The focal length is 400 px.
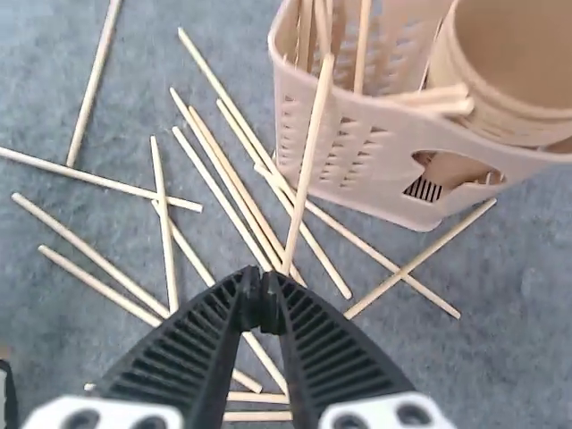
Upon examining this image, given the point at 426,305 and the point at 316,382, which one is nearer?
the point at 316,382

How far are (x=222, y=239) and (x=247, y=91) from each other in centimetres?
13.0

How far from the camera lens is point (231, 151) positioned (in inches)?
13.01

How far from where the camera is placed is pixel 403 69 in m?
0.251

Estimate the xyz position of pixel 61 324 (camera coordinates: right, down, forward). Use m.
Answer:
(-0.167, 0.078, 0.289)

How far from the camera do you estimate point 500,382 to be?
29.5cm

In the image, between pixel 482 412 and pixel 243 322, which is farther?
pixel 482 412

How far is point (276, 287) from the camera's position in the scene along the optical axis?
0.125 m

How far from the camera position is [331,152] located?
9.56 inches

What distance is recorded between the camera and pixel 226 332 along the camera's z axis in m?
0.103

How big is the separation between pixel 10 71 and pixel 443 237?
38.4 centimetres

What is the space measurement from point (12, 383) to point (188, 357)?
26.3 cm

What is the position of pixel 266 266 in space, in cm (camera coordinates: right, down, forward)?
(-2.2, 3.9, 30.5)

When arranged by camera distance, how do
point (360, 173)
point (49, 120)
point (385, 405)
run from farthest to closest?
point (49, 120) > point (360, 173) > point (385, 405)

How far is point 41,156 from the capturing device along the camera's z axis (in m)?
0.320

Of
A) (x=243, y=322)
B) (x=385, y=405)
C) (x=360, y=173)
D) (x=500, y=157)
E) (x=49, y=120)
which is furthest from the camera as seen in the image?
(x=49, y=120)

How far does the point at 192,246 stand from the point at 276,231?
65 millimetres

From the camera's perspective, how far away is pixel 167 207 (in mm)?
314

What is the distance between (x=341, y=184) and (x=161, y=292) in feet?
0.506

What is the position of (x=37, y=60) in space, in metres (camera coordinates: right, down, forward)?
(-0.219, -0.131, 0.342)

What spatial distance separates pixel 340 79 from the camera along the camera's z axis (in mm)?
280

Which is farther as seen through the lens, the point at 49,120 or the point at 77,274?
the point at 49,120

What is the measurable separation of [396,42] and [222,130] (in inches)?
6.26
